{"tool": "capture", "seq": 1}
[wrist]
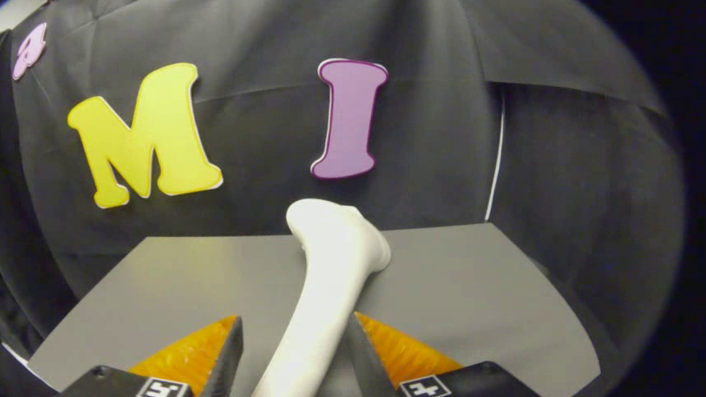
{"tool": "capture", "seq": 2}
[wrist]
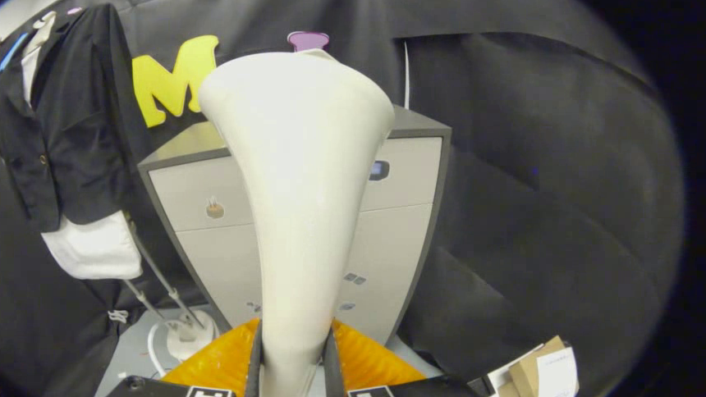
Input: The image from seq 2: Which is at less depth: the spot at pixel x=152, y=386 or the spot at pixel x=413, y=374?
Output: the spot at pixel x=152, y=386
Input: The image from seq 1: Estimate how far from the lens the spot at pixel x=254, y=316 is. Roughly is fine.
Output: about 187 millimeters
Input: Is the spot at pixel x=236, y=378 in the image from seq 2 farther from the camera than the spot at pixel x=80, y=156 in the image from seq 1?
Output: nope
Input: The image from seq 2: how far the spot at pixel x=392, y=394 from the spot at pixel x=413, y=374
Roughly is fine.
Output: about 25 millimeters
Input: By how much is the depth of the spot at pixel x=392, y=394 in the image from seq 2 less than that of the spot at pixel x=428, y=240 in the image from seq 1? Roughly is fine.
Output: 252 millimeters
